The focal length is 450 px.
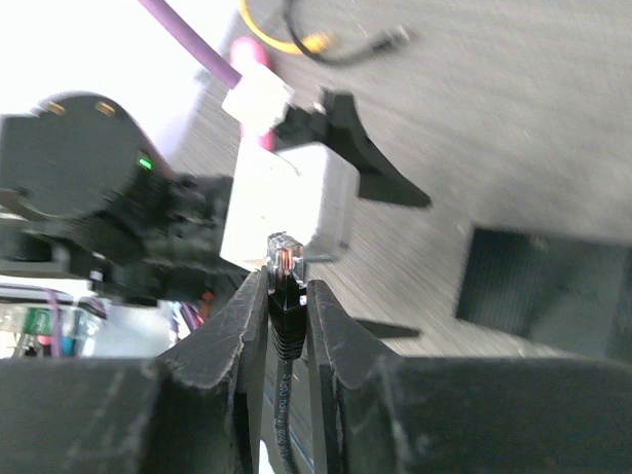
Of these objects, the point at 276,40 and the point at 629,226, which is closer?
the point at 629,226

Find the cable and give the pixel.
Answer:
(284, 409)

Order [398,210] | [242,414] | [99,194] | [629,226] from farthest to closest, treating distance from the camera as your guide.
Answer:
1. [398,210]
2. [629,226]
3. [99,194]
4. [242,414]

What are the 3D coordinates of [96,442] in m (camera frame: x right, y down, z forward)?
(-0.015, 0.014, 0.030)

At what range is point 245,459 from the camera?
2.77 inches

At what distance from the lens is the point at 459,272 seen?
1.078ft

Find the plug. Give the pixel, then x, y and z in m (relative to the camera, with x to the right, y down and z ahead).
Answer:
[285, 257], at (-0.009, 0.006, 0.123)

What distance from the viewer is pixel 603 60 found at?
0.284 metres

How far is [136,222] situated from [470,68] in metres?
0.282

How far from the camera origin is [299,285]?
12.6 cm

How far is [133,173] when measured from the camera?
0.572ft

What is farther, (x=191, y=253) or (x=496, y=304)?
(x=496, y=304)

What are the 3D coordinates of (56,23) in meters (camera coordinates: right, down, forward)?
(-0.362, -0.297, 0.596)

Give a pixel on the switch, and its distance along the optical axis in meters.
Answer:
[580,292], 0.247 meters

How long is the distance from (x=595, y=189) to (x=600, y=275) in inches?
2.43

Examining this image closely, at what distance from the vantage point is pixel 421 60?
0.387 metres

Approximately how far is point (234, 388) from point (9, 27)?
71.3 cm

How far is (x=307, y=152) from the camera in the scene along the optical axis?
6.58 inches

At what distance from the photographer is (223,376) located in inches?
2.66

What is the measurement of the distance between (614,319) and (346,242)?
158mm
